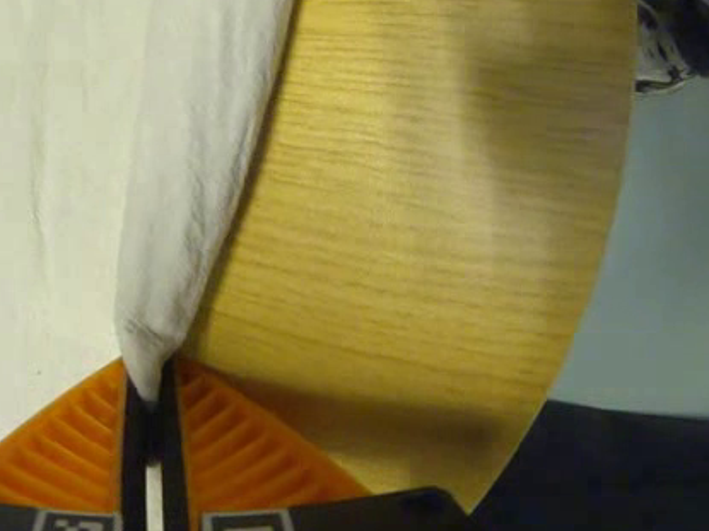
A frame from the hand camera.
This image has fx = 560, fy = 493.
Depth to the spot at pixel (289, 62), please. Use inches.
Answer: 4.1 inches or so.
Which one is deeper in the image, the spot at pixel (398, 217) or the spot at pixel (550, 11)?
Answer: The spot at pixel (398, 217), I'd say.
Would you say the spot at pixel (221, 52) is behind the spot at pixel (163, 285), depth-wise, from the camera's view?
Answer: Nope
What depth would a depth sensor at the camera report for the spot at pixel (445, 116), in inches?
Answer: The spot at pixel (445, 116) sits about 3.8 inches away.
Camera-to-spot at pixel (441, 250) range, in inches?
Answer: 4.2 inches from the camera.
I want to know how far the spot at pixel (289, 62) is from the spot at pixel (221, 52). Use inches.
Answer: approx 0.6 inches
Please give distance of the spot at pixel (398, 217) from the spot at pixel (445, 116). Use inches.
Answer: Somewhere around 0.9 inches.
